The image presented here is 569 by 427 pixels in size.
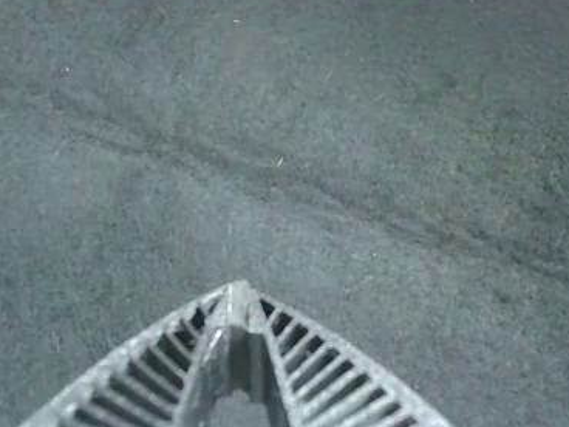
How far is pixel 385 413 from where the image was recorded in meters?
0.097

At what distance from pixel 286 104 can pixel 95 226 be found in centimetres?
9.9

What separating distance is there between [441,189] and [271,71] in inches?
3.75

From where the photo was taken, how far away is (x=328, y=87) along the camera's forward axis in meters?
0.320

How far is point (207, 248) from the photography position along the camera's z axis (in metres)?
0.280

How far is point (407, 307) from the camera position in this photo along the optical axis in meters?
0.273

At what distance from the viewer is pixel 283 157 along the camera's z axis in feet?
0.988

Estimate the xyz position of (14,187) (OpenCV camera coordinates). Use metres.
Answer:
(-0.109, -0.010, 0.289)

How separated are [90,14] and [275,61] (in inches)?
3.51

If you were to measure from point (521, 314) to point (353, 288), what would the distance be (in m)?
0.067

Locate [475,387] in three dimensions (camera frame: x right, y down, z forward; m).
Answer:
(0.071, 0.065, 0.259)

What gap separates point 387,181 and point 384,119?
0.032 meters

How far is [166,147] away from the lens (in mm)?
300

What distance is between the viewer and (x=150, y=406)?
98mm

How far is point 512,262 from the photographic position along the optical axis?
283mm

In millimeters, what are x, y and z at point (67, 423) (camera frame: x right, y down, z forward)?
(-28, 27, 92)

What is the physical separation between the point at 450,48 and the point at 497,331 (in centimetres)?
14.3

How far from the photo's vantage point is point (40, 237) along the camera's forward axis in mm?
281
